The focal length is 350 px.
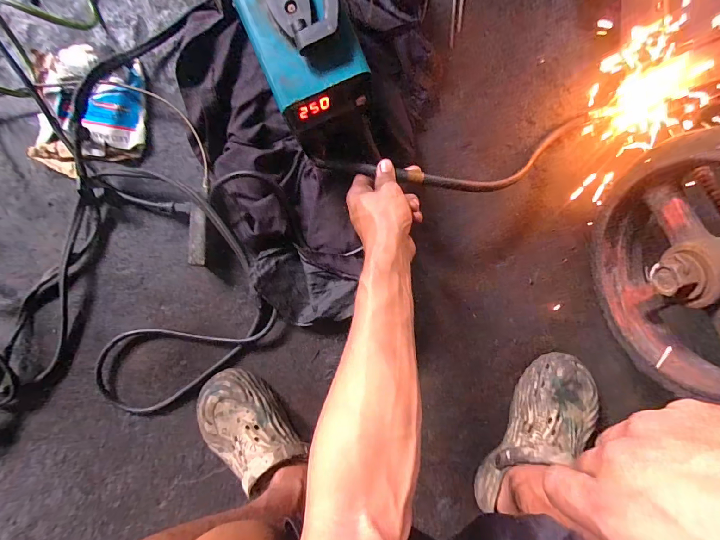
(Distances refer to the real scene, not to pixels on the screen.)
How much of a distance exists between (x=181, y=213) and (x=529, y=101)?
52.2cm

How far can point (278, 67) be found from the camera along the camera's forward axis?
353 mm

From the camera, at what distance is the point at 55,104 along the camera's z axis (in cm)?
48.9

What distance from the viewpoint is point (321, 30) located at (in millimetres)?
333

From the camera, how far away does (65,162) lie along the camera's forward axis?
0.511m

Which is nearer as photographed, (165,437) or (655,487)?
(655,487)

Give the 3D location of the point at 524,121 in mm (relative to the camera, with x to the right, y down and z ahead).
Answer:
(237, -212, 503)

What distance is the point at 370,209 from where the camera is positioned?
353mm

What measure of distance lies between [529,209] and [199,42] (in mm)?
511

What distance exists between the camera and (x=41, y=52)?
0.494 meters

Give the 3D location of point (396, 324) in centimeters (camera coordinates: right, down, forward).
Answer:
(3.3, 4.9, 31.5)

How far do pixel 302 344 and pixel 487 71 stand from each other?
0.476 meters

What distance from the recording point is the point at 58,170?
0.500 meters

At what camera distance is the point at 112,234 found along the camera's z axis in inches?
20.53

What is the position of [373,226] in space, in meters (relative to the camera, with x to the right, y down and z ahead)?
(0.013, -0.043, 0.347)

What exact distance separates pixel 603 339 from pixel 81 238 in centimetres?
76.0

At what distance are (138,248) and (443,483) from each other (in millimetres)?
596

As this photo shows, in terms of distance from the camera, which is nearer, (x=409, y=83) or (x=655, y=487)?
(x=655, y=487)

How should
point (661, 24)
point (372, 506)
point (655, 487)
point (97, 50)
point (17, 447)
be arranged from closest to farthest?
point (655, 487) → point (372, 506) → point (661, 24) → point (97, 50) → point (17, 447)

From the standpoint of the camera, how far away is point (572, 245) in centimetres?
49.5

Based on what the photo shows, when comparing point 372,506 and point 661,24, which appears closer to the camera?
point 372,506

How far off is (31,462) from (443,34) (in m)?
0.890

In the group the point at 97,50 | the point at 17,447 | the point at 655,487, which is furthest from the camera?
the point at 17,447
